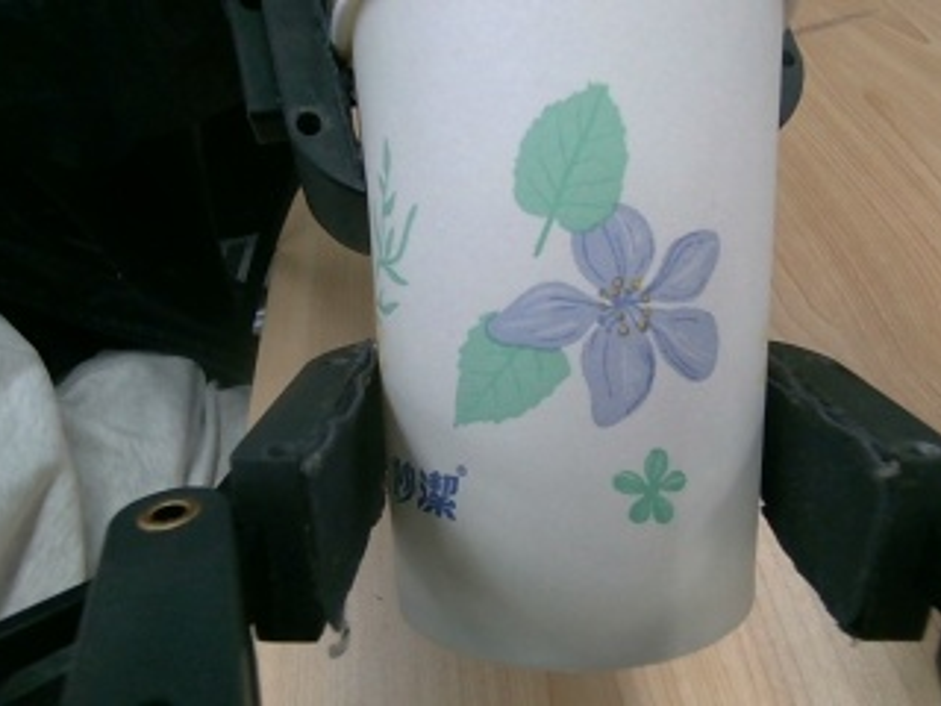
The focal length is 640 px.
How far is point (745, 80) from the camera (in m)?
0.072
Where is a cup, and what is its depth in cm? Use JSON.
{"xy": [569, 130], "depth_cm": 6.7}
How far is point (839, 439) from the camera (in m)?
0.072
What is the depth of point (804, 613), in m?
0.192
